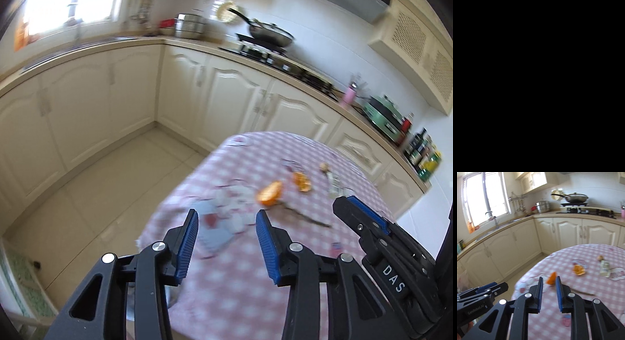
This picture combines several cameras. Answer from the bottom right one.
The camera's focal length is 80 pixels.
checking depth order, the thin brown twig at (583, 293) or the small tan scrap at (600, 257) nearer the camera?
It looks like the thin brown twig is nearer.

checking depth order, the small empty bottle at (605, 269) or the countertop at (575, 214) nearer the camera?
It looks like the small empty bottle is nearer.

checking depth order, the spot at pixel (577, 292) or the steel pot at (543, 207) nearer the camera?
It looks like the spot at pixel (577, 292) is nearer.

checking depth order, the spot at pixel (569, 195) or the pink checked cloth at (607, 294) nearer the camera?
It looks like the pink checked cloth at (607, 294) is nearer.

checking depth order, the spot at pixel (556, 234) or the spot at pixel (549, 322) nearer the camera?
It looks like the spot at pixel (549, 322) is nearer.

